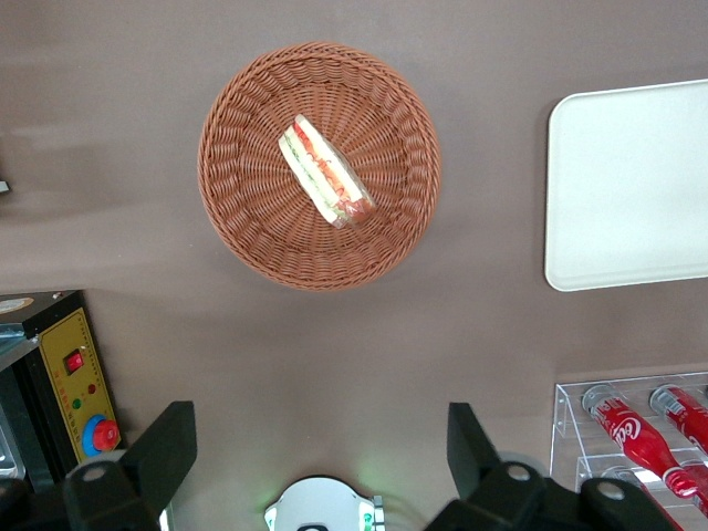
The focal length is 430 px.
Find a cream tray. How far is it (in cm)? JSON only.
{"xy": [632, 187], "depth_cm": 57.6}
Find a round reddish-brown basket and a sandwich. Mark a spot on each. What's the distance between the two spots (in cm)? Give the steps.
Round reddish-brown basket: at (245, 210), depth ≈ 56.7 cm
Sandwich: at (324, 174), depth ≈ 47.1 cm
Gap across the image ≈ 11.6 cm
Depth gap = 56.7 − 47.1 = 9.6 cm
Distance = √(gap across the image² + depth gap²) = √(11.6² + 9.6²) = 15.1 cm
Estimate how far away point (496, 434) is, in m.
0.697
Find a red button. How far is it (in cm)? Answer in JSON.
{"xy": [74, 362], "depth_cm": 58.6}
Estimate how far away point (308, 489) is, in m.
0.689
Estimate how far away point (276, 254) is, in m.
0.572
